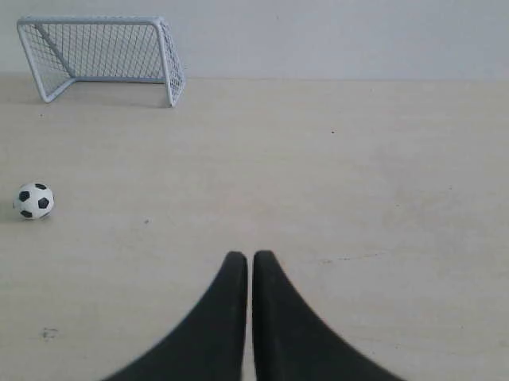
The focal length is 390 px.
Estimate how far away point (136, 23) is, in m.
0.525
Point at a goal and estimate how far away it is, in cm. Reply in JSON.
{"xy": [102, 56], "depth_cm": 64.7}
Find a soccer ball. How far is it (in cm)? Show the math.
Pixel: (34, 201)
Edges: (28, 218), (42, 183)
Size in the image = √((42 - 28)² + (218 - 183)²) = 38 px
True size ≈ 3.5 cm
Distance = focal length × true size / size in the image = 390 × 3.5 / 38 = 35.9 cm
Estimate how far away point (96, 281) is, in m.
0.334
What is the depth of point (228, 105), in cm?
60.3
